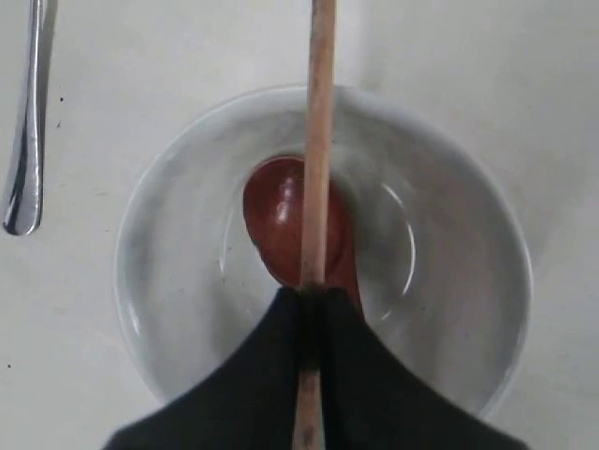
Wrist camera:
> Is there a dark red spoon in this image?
Yes.
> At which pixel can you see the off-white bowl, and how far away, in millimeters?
(449, 244), 166 mm
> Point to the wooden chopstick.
(318, 141)
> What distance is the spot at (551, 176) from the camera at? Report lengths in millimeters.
173
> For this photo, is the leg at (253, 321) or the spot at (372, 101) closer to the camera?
Not in the image.
